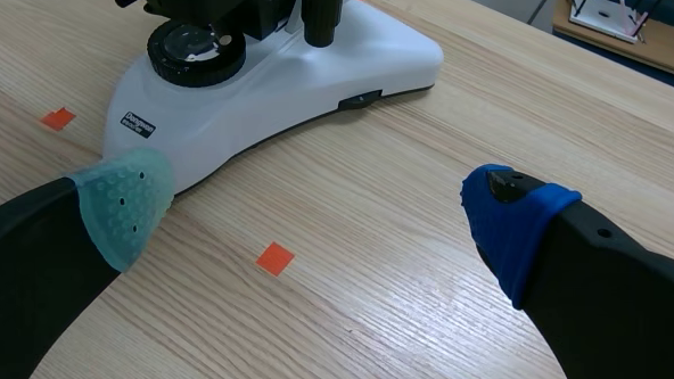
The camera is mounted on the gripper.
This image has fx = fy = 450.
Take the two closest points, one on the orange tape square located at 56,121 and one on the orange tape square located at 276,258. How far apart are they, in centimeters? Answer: 19.6 centimetres
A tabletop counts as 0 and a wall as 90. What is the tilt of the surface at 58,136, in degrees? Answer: 0 deg
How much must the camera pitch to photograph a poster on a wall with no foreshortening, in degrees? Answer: 57 deg
